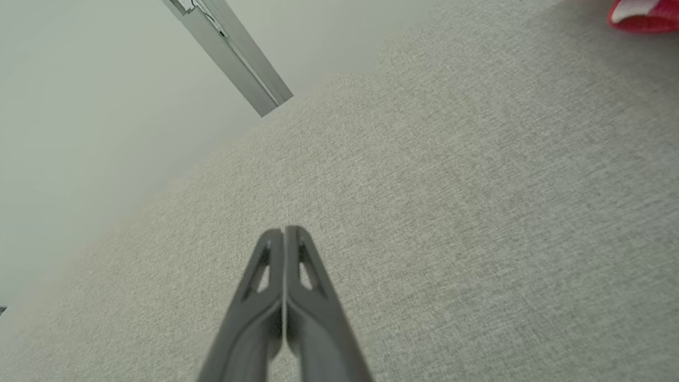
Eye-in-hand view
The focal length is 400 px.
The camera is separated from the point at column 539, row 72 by 25 centimeters.
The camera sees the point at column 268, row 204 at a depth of 30 centimeters.
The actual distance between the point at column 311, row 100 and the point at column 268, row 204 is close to 14 centimeters.
